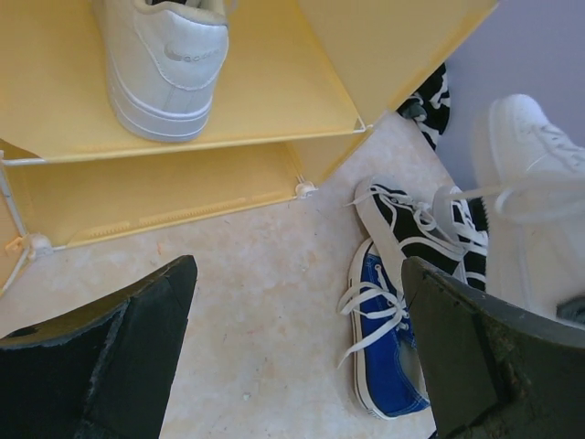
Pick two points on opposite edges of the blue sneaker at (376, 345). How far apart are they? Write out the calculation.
Real span ≈ 21.0 cm
Edges: (356, 255), (393, 417)
Apparent span = √((393 − 356)² + (417 − 255)²) = 166 px
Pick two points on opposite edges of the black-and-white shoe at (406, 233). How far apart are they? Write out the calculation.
Real span ≈ 8.5 cm
Edges: (377, 248), (435, 219)
Apparent span = √((435 − 377)² + (248 − 219)²) = 65 px
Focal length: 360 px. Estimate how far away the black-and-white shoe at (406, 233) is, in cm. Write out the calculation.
Distance from the camera = focal length × real span ÷ apparent span = 360 × 8.5 ÷ 65 = 47.1 cm
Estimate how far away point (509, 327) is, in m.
0.07
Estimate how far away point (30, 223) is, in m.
0.35
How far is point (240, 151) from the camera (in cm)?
52.1
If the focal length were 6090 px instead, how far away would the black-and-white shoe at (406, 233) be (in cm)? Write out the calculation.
Distance from the camera = focal length × real span ÷ apparent span = 6090 × 8.5 ÷ 65 = 796.4 cm
